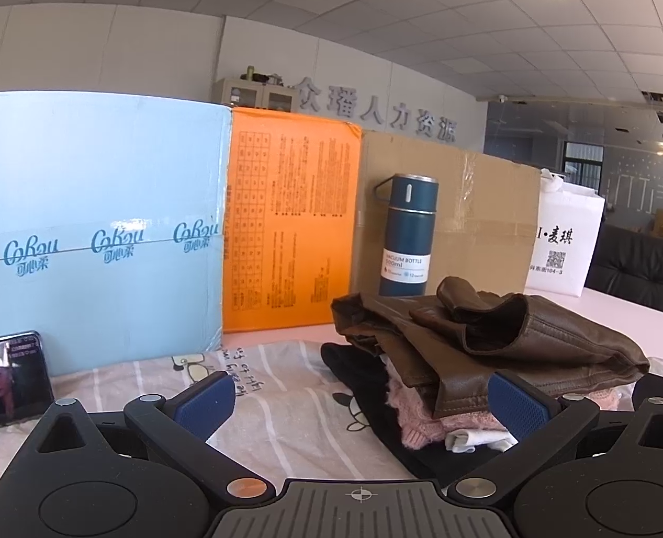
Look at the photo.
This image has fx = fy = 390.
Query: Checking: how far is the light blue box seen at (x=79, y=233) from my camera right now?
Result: around 29.8 centimeters
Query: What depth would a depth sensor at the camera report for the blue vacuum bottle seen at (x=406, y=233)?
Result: around 51.4 centimeters
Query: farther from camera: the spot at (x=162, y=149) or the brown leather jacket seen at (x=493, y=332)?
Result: the spot at (x=162, y=149)
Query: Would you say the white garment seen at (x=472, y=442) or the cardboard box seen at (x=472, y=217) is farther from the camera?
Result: the cardboard box
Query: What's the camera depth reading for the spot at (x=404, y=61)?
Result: around 461.1 centimeters
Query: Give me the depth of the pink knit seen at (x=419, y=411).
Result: around 26.2 centimeters
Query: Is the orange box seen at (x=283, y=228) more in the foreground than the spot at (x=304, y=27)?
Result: yes
